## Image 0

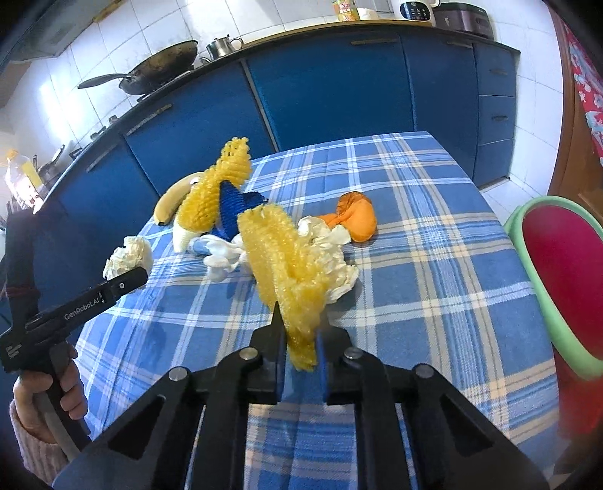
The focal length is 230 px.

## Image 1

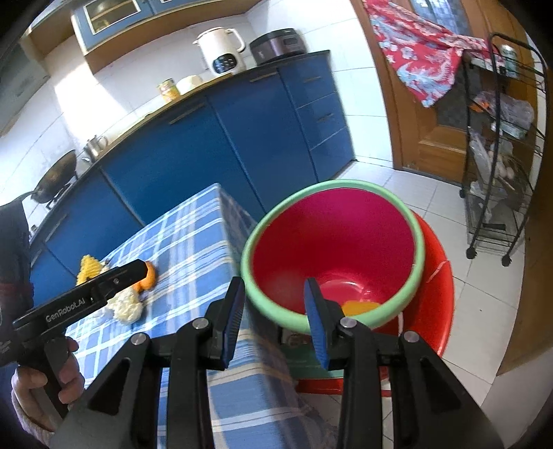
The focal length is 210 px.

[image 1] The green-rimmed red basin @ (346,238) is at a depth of 394 mm.
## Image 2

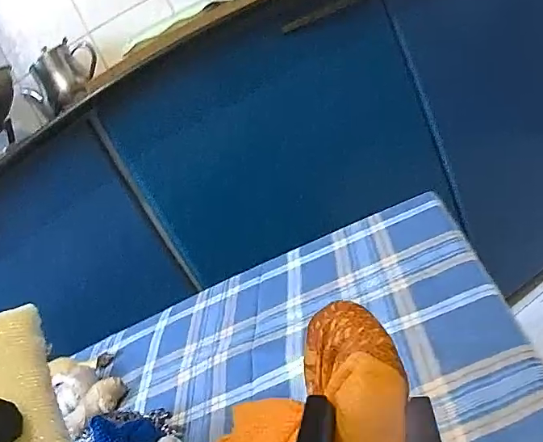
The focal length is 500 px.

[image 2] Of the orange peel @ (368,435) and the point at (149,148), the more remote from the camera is the point at (149,148).
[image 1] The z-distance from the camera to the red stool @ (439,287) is 199 mm.
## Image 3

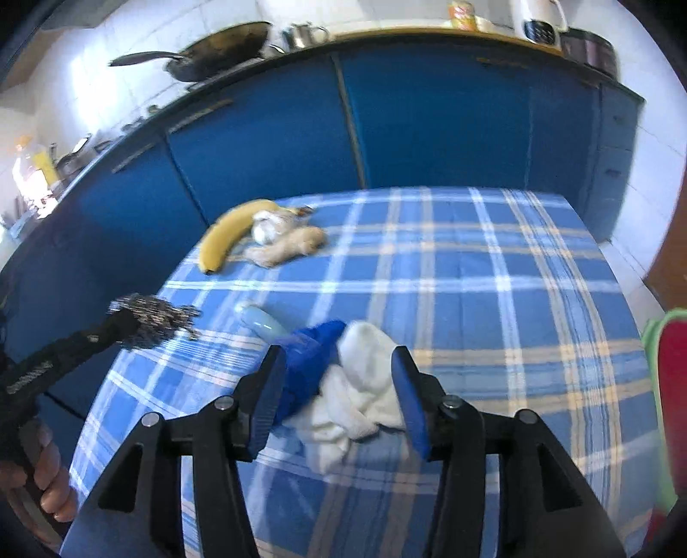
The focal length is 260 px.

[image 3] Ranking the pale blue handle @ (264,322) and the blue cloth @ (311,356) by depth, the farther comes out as the pale blue handle.
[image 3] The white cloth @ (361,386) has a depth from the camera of 135 mm.
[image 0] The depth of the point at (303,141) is 604 mm.
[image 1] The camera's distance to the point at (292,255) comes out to 397 mm.
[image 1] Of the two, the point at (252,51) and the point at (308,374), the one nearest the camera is the point at (308,374).
